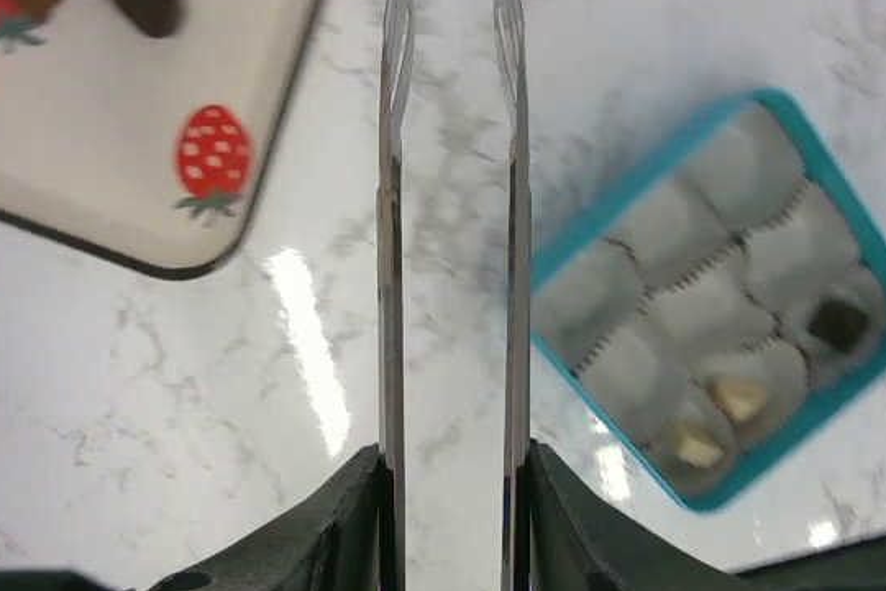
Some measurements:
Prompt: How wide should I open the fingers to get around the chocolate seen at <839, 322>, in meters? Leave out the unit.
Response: 0.032

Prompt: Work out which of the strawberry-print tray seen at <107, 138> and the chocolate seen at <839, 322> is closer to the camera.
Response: strawberry-print tray

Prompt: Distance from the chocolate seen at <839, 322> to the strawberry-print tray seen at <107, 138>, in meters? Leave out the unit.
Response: 0.449

